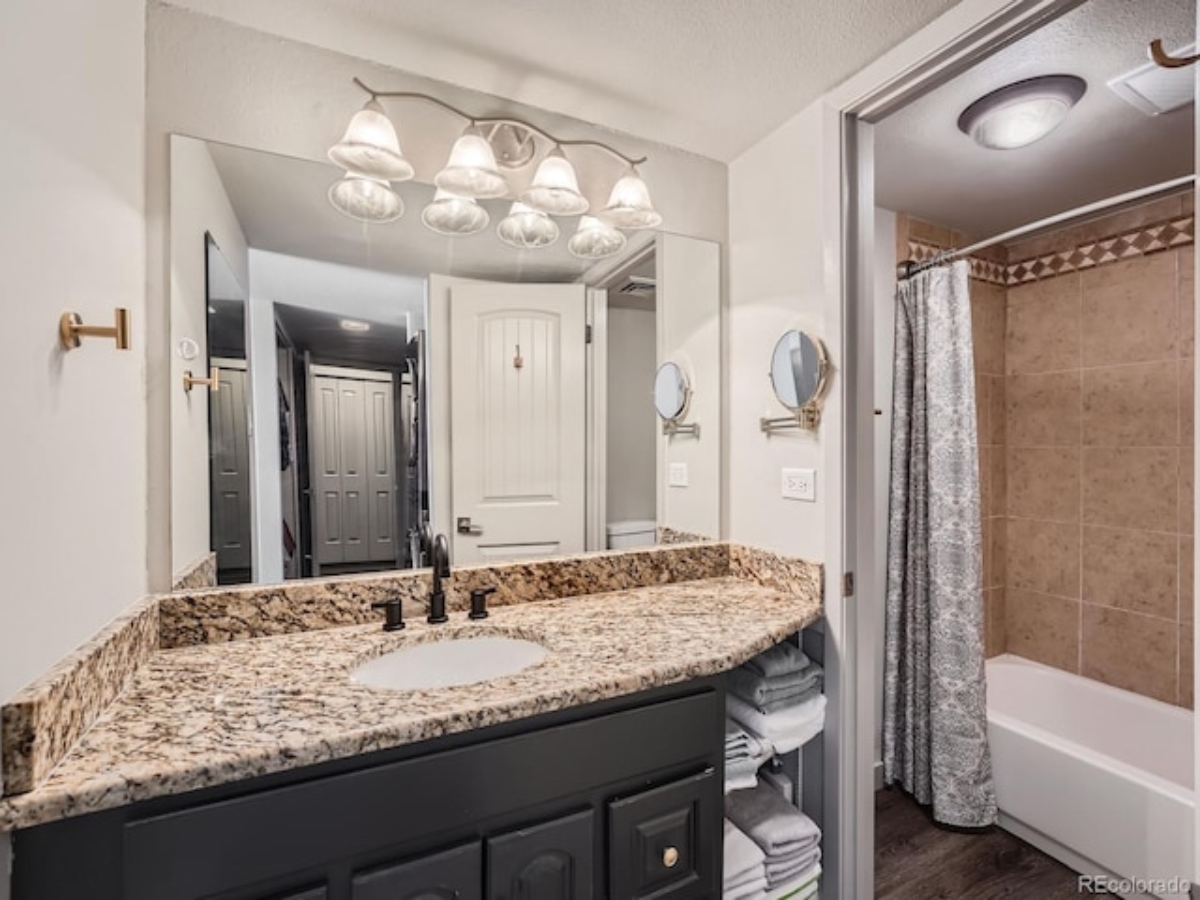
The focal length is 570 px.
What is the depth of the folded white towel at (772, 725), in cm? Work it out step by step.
Endpoints: (727, 712), (825, 711)
Physical size ≈ 24.4 cm
Size in the image = √((825 - 727)² + (712 - 711)²) = 98 px
Depth = focal length × physical size / size in the image = 570 × 24.4 / 98 = 141.9 cm
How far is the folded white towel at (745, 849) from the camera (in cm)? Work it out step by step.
Endpoints: (729, 820), (728, 885)
Physical size ≈ 15.4 cm
Size in the image = √((729 - 728)² + (885 - 820)²) = 65 px
Depth = focal length × physical size / size in the image = 570 × 15.4 / 65 = 135.0 cm
